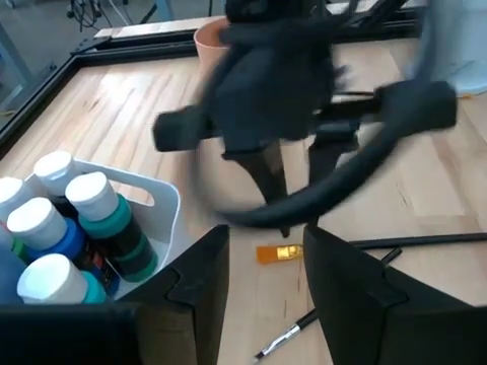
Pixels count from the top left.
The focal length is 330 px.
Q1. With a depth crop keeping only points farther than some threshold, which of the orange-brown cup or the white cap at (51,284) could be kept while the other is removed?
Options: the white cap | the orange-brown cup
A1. the orange-brown cup

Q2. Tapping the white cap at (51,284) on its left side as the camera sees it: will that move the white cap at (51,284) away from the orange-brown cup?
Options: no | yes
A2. no

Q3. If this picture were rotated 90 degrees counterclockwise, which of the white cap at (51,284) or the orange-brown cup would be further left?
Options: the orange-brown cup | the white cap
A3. the orange-brown cup

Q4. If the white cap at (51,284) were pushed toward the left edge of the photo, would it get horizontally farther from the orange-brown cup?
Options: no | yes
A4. yes

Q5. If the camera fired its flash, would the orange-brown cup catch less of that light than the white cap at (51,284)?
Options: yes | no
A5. yes

